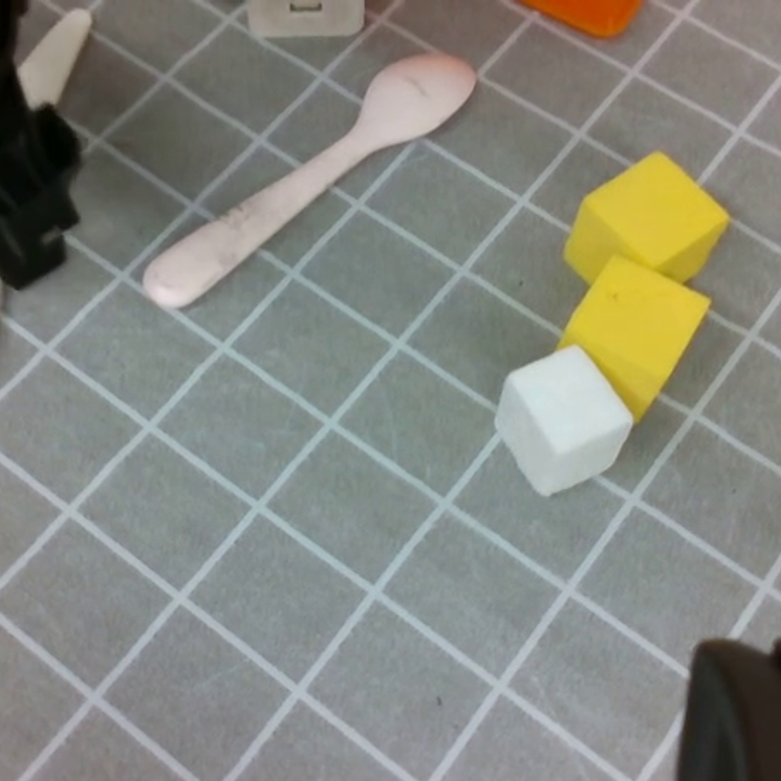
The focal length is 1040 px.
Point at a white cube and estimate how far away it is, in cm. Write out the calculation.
Location: (564, 422)
Endpoints: (511, 450), (613, 388)
Apparent size = √((613 - 511)² + (450 - 388)²) = 119 px
Physical size ≈ 4.1 cm
Distance = focal length · physical size / apparent size = 1040 · 4.1 / 119 = 35.8 cm
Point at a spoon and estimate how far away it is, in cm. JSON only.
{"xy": [422, 90], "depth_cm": 41.7}
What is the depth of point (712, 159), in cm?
42.1
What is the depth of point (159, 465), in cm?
35.9
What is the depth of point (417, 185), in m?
0.406
